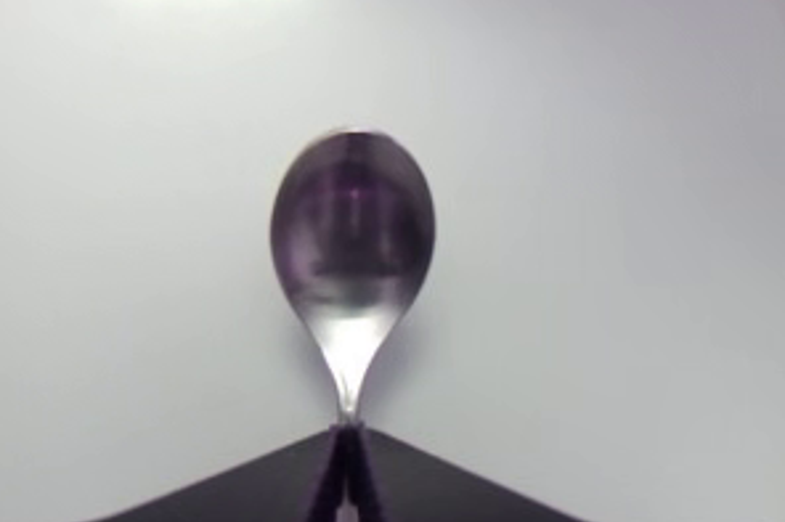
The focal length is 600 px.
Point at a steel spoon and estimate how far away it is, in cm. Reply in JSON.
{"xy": [351, 237], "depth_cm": 10.2}
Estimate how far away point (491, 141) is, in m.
0.136
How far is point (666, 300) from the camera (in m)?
0.141
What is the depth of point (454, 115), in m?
0.136
